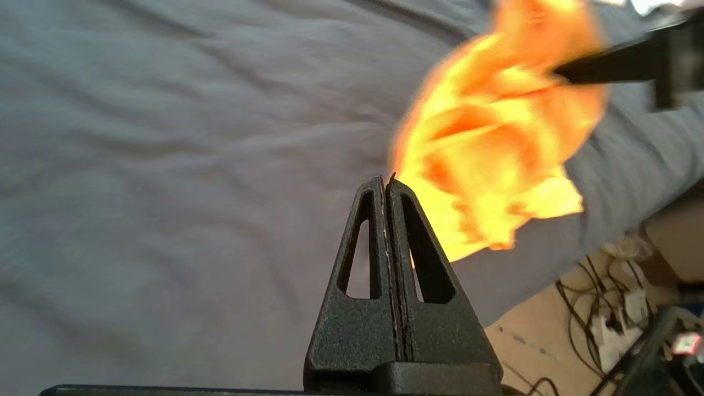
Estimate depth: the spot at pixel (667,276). About 125.2 centimetres from the camera.
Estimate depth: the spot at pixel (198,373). About 23.4 centimetres from the camera.
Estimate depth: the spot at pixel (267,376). About 25.5 centimetres from the camera.
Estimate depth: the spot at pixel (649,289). About 126.7 centimetres from the camera.
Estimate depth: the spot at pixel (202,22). About 34.2 centimetres from the camera.
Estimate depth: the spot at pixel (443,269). About 9.0 centimetres from the camera.
